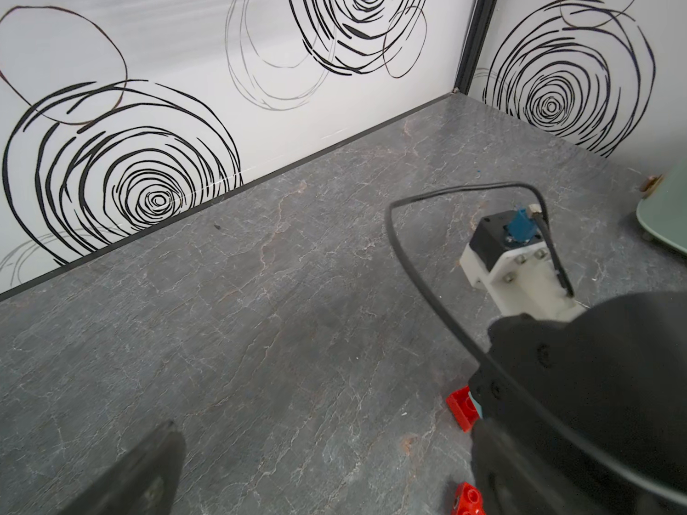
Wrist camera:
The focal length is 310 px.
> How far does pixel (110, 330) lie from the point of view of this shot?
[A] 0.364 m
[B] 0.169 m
A
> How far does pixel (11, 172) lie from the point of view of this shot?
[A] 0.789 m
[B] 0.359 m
B
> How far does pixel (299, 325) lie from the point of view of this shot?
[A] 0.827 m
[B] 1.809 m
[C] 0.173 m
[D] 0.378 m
D
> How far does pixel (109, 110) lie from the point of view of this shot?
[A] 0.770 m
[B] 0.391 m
B
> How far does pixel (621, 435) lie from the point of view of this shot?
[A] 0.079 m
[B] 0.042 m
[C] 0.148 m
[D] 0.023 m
A
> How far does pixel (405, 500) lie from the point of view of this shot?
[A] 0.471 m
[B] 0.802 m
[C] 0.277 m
C
